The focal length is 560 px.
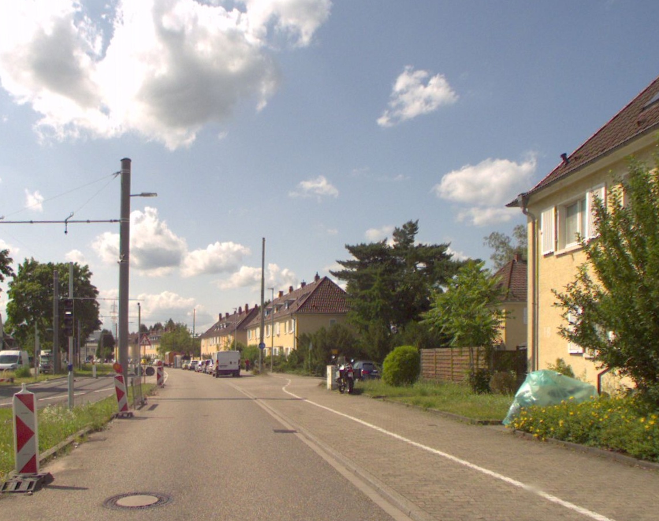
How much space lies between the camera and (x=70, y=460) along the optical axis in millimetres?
7845

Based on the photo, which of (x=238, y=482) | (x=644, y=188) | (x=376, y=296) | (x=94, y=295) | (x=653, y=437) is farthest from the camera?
(x=94, y=295)

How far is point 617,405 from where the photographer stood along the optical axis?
1043cm

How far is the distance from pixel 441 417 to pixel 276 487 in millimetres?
8537

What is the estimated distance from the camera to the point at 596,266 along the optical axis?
31.2ft

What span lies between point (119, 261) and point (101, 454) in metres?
15.3

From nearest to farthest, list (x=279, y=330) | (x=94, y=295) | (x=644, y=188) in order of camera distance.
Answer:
(x=644, y=188), (x=94, y=295), (x=279, y=330)

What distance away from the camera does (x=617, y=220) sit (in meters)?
9.67

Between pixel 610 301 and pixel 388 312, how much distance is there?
4418 centimetres

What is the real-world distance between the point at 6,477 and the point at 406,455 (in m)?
5.77

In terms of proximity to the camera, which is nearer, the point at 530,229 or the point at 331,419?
the point at 331,419

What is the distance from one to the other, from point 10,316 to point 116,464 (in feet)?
180

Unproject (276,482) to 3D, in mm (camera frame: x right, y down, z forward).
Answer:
(-650, 2672, 6617)

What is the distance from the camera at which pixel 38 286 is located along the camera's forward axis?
53618mm

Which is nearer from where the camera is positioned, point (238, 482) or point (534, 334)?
point (238, 482)

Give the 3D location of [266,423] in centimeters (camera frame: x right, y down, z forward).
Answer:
(-150, 376, 1286)

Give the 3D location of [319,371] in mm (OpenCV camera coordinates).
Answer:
(-1072, 8870, 45867)

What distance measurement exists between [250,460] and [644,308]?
5.96 meters

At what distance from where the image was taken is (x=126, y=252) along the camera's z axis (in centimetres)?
2258

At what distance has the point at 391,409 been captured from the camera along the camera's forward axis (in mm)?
16013

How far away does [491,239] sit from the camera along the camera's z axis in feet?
245

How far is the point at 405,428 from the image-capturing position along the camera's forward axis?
1192cm

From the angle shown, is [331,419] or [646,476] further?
[331,419]
